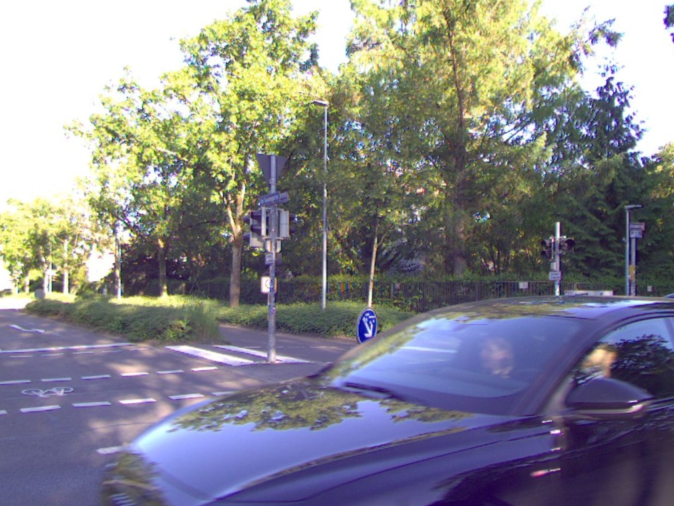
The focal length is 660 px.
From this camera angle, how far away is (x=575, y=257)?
96.1ft

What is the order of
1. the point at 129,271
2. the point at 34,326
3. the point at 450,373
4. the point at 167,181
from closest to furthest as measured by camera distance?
the point at 450,373
the point at 34,326
the point at 167,181
the point at 129,271

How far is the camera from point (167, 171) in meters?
42.0

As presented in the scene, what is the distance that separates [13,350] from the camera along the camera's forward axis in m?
15.0

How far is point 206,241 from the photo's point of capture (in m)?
49.5

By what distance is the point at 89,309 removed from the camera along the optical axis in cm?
2292

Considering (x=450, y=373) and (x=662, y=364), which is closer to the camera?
(x=662, y=364)

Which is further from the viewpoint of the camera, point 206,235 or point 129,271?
point 129,271

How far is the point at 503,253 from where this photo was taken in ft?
174

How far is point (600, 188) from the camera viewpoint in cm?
3027

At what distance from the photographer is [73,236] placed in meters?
64.6

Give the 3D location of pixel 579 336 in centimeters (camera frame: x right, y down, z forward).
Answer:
(166, 56, 462)

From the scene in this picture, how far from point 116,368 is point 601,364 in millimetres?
9511

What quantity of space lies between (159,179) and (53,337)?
1065 inches

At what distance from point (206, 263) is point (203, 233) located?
10.1 ft

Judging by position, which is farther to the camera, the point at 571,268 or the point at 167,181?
the point at 167,181

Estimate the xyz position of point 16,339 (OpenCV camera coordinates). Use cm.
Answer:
(-876, 228, 1734)

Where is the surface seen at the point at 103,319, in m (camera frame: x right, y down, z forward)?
(-7.63, 2.09, 20.89)

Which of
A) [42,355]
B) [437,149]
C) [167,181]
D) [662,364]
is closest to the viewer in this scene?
[662,364]

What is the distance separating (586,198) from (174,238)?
2868 cm

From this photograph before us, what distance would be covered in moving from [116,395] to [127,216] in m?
42.7

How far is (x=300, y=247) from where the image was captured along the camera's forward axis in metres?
47.3

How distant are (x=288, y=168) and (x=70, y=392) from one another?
27575 mm
